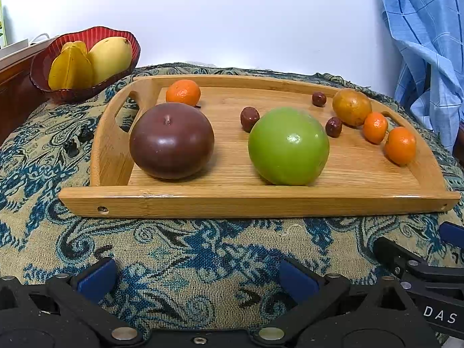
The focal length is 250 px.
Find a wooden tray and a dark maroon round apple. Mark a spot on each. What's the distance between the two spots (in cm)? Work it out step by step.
Wooden tray: at (341, 188), depth ≈ 16.1 cm
Dark maroon round apple: at (171, 141), depth ≈ 16.8 cm
Gap in the image plane ≈ 12.6 cm
Depth gap = 16.8 − 16.1 = 0.7 cm
Total distance = √(gap in the image plane² + depth gap²) = √(12.6² + 0.7²) = 12.6 cm
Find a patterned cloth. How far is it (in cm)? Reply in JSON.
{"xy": [199, 272], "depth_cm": 15.0}
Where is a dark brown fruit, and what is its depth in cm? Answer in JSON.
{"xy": [250, 115], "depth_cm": 23.7}
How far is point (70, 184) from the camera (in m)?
0.203
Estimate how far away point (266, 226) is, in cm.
17.5
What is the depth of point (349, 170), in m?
0.208
